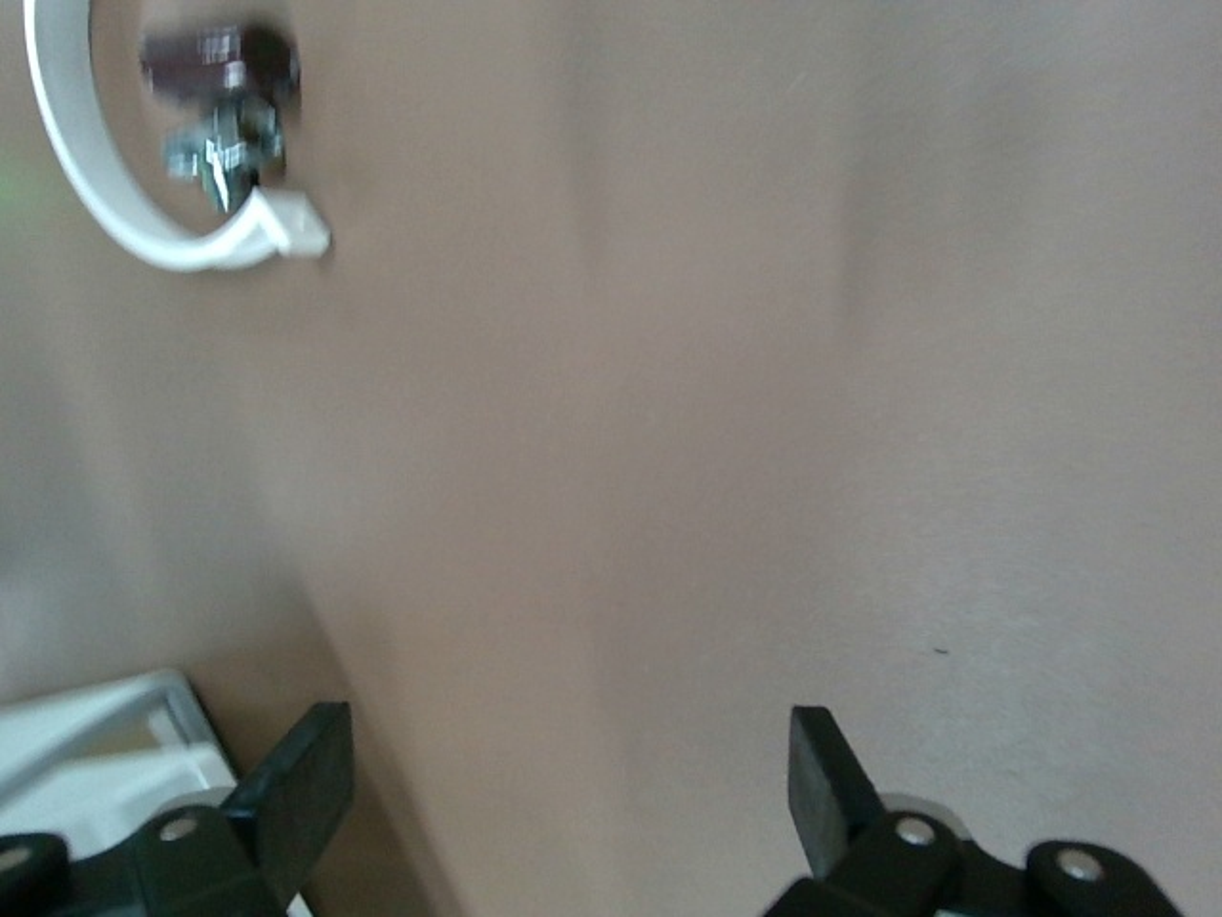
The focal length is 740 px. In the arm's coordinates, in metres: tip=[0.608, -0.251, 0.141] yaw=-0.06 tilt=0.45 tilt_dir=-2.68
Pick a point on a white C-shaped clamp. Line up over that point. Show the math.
White C-shaped clamp: pixel (277, 220)
Spot straight below the gripper: (732, 518)
Gap right in the picture: about -0.195 m
Gap up in the picture: about 0.117 m
Picture right, in the arm's axes = (cos(yaw), sin(yaw)) = (cos(-0.06), sin(-0.06)) = (0.998, -0.060)
Picture up, in the arm's axes = (-sin(yaw), cos(yaw)) = (0.060, 0.998)
Move = gap right * picture right + gap up * picture up = -0.195 * (0.998, -0.060) + 0.117 * (0.060, 0.998) = (-0.188, 0.128) m
Goal = tip + move = (0.608, -0.251) + (-0.188, 0.128) = (0.420, -0.123) m
Length of the move = sqrt((-0.188)^2 + 0.128^2) = 0.227 m
Lined up already (within 0.02 m)? 0.227 >= 0.02, so no
